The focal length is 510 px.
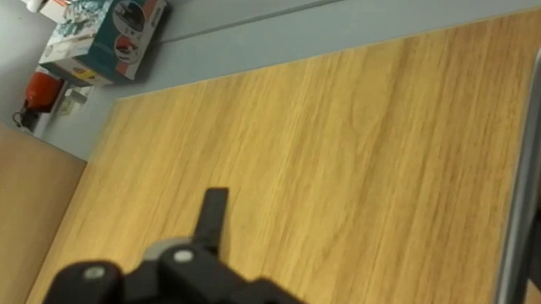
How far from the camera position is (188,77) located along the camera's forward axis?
1.164 meters

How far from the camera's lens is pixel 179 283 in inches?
4.22

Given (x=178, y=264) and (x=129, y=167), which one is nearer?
(x=178, y=264)

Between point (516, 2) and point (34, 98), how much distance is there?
1.373 m

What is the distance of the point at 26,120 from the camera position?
5.188 ft

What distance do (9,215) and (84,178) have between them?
0.226 feet

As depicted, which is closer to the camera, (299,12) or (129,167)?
(129,167)

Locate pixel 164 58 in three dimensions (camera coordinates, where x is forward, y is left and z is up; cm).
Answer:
(126.6, 26.4, 23.2)

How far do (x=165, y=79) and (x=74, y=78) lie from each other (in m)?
0.315

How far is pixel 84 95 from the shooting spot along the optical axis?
1491 mm

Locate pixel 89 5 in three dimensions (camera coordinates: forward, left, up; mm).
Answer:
(1292, 460, 373)

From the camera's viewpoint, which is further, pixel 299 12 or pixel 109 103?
pixel 109 103

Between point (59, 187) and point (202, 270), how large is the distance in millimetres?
384

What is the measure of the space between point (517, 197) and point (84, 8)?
133.9cm

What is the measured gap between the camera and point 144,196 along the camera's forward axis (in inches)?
15.24

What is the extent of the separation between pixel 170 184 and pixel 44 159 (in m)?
0.150

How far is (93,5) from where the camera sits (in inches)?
50.00

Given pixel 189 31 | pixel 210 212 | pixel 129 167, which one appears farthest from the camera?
pixel 189 31

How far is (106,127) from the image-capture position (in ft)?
1.578

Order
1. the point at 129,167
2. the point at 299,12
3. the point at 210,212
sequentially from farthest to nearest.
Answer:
the point at 299,12 > the point at 129,167 > the point at 210,212

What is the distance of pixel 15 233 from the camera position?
418 millimetres

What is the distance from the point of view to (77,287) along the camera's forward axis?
10.3cm

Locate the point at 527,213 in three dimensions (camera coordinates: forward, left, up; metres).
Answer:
(0.147, -0.073, -0.018)
